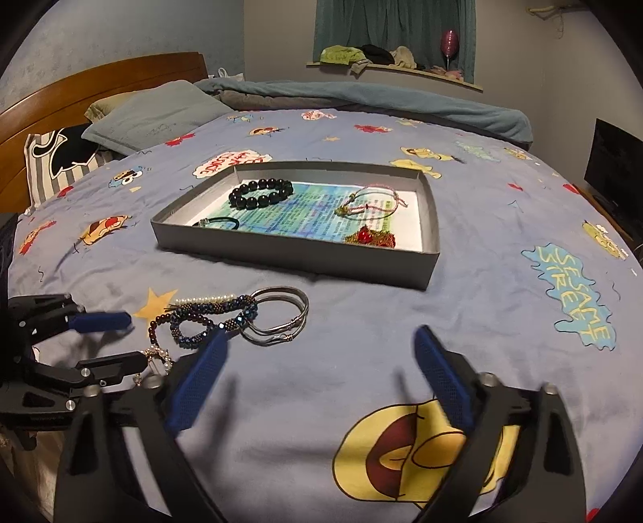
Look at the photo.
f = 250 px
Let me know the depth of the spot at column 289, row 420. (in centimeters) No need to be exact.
11

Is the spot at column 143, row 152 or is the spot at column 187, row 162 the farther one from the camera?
spot at column 143, row 152

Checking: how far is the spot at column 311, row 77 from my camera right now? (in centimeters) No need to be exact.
184

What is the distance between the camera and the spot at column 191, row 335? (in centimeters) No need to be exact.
16

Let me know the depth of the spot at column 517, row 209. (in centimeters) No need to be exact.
30

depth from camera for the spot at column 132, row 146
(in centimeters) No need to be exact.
61

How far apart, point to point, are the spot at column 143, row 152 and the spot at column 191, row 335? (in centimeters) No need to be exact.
74

